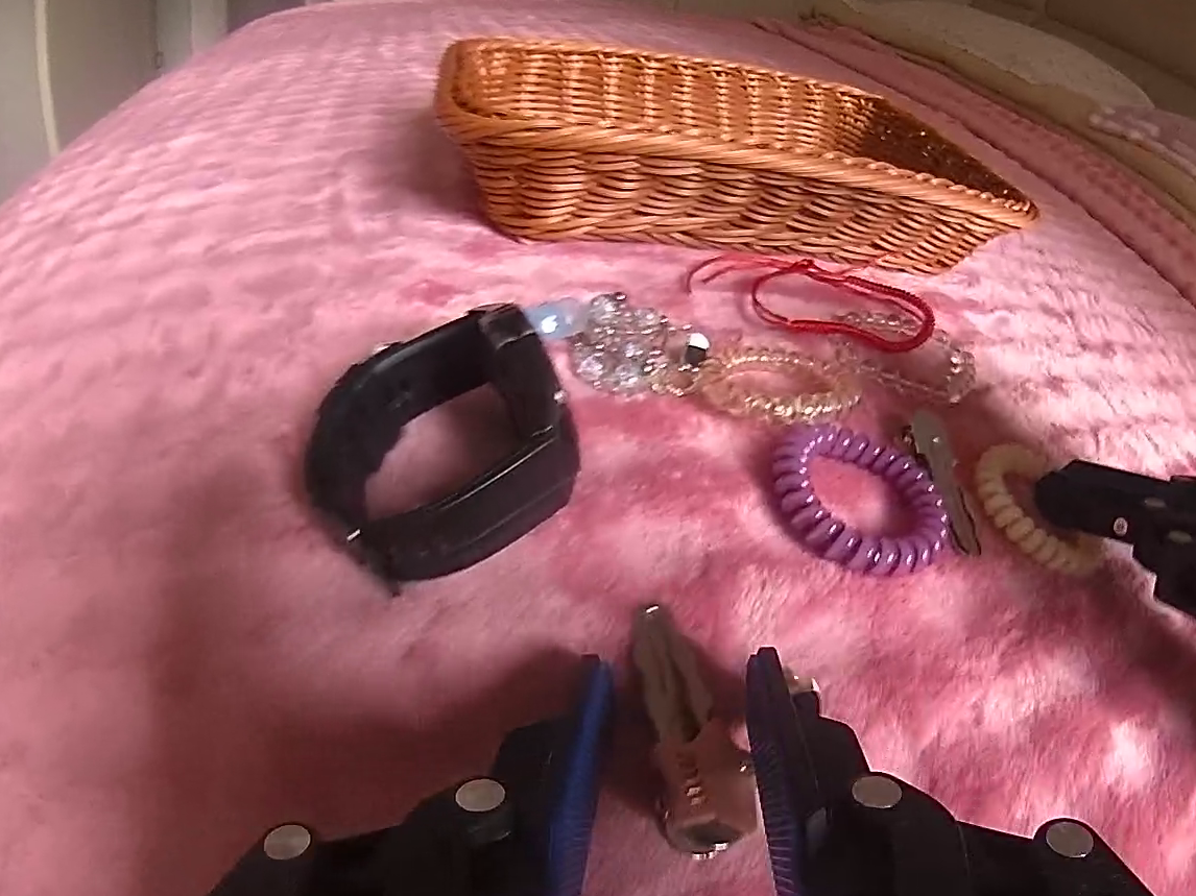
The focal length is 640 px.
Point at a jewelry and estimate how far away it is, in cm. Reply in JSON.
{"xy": [876, 556], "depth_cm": 15.9}
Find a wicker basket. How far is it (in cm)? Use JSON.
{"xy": [585, 142], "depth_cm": 18.6}
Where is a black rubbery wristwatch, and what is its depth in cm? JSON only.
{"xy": [493, 344], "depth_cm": 13.4}
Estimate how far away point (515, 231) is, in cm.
23.5
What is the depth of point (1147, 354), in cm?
34.3
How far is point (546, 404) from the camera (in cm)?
13.0
